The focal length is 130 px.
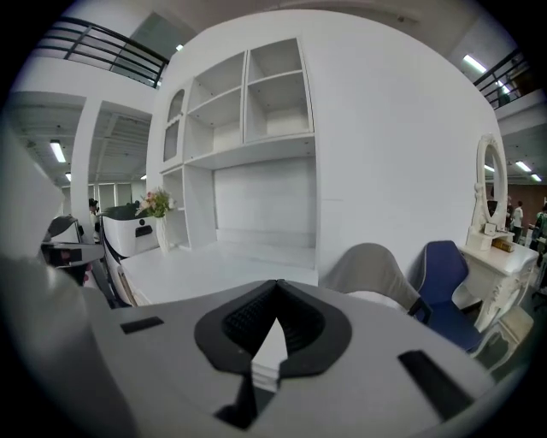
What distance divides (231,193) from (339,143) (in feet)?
2.383

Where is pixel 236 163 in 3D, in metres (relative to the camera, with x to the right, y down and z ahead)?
(-0.254, -0.342, 0.736)

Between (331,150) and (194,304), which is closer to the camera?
(194,304)

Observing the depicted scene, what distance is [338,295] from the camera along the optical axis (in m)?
0.077

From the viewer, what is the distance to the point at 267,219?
2.564ft

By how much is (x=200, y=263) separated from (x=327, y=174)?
785 millimetres

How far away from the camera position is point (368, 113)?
51.1cm

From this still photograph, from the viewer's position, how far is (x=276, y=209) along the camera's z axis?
29.72 inches

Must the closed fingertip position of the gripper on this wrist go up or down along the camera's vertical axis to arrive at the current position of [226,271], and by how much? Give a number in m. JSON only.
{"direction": "down", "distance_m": 0.163}

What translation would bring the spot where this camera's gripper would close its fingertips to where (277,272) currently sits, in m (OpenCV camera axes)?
(0.005, 0.158, 0.388)

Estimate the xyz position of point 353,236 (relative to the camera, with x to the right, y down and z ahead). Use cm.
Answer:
(41.4, 9.3, 64.7)

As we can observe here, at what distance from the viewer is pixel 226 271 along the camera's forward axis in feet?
1.627

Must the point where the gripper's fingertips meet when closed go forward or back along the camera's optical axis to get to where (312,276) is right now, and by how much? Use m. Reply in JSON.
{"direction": "forward", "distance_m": 0.347}

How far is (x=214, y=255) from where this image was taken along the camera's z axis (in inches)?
25.45

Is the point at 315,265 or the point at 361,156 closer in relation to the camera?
the point at 315,265

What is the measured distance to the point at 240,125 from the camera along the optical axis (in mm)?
476

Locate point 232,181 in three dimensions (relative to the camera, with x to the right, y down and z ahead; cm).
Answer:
(-29.9, -25.2, 81.6)

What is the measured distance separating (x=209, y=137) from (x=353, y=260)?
1196 millimetres

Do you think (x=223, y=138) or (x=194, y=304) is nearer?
(x=194, y=304)

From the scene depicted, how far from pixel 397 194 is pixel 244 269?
0.856m

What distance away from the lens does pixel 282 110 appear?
0.631 meters

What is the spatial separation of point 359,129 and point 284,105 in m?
0.441

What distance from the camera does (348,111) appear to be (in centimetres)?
54.6

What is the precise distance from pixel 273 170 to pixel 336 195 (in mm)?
377

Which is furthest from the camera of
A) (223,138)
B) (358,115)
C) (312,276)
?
(223,138)

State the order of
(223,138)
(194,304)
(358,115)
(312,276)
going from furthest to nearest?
(223,138), (358,115), (312,276), (194,304)

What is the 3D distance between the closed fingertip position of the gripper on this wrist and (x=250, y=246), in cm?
68.2
